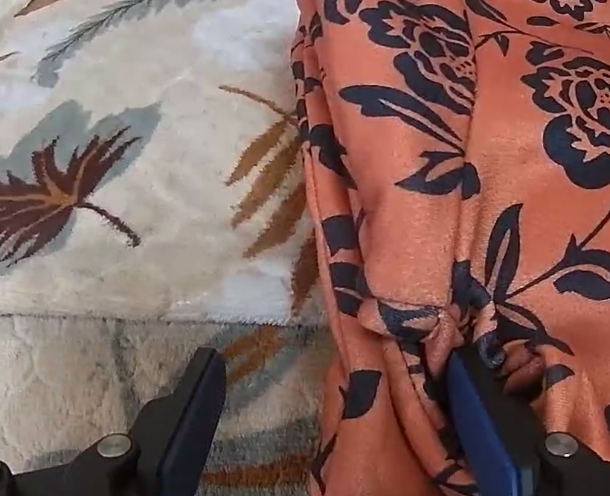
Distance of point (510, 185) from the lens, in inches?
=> 4.4 inches
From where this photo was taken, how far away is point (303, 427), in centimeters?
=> 12.9 centimeters
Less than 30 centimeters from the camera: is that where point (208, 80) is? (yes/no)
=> Yes
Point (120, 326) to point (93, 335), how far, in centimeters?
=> 1.1 centimeters
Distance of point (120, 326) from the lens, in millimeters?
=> 148 millimeters
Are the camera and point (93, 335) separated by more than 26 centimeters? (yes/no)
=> No
